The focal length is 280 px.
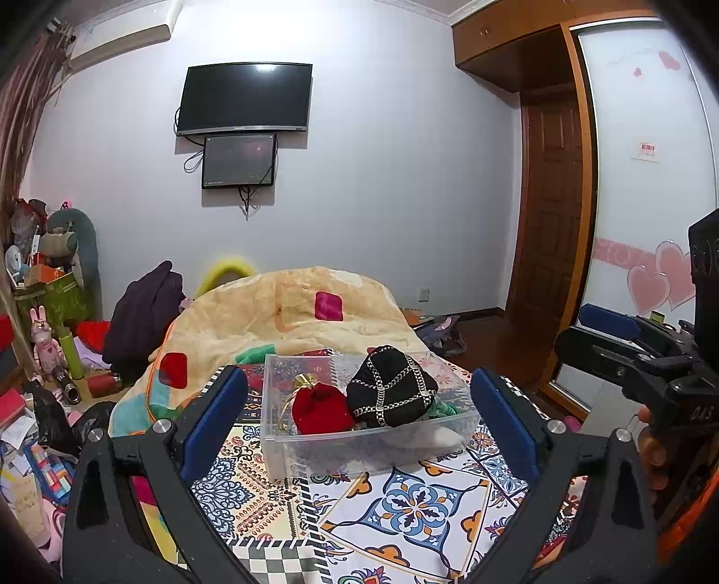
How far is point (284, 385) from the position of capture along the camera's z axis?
37.7cm

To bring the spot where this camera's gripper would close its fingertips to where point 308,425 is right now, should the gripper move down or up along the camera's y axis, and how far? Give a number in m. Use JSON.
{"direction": "down", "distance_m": 0.101}

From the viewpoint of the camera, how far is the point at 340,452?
242mm

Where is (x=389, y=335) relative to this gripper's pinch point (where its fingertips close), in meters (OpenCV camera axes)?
(0.084, 0.095, 0.655)

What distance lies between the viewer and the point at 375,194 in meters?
1.621

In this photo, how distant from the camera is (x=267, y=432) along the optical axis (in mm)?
225

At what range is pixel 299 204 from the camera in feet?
4.874

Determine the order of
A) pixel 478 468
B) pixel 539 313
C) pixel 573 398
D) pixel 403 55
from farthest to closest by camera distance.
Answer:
pixel 539 313 → pixel 403 55 → pixel 573 398 → pixel 478 468

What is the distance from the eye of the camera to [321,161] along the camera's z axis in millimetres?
1446

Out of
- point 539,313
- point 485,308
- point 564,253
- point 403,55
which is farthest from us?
point 485,308

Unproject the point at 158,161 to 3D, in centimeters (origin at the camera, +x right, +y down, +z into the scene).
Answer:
(-111.7, -71.1, 110.7)

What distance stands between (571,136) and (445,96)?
99.8 cm

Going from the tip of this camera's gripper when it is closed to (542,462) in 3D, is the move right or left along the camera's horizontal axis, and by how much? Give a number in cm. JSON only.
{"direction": "right", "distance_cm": 5.1}

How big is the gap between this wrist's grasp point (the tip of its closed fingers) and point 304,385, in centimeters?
18.8

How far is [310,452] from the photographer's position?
0.761ft

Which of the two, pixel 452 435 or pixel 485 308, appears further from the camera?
pixel 485 308

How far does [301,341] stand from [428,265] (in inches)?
57.66

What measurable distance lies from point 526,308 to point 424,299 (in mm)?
909

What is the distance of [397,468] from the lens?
27.3 cm

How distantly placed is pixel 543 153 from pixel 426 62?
3.739 ft

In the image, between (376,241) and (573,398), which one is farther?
(376,241)

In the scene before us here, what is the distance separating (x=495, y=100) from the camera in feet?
5.569

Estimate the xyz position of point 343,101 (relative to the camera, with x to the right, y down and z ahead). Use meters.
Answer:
(-0.096, -1.121, 1.368)

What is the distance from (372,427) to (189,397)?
45.9 centimetres

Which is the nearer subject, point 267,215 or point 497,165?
point 267,215

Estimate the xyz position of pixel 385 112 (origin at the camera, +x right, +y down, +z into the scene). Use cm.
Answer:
(16.1, -111.2, 147.1)

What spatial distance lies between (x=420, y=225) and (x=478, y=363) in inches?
38.52
